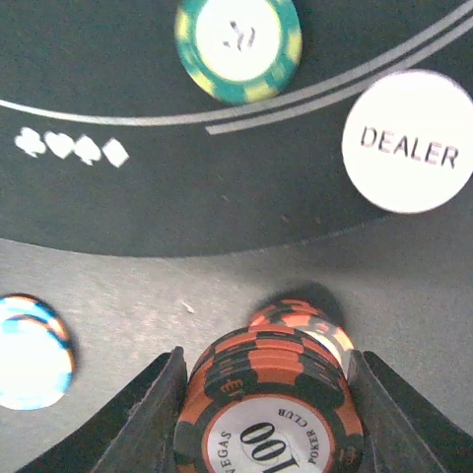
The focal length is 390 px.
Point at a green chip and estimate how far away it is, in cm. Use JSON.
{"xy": [237, 44], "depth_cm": 12.3}
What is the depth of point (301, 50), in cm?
13.3
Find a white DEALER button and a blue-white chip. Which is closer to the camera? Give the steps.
White DEALER button: at (411, 141), depth ≈ 13.3 cm
Blue-white chip: at (19, 352), depth ≈ 15.4 cm
Compare the depths: 13.3 < 15.4
Answer: white DEALER button
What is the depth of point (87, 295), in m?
0.155
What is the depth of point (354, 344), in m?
0.154
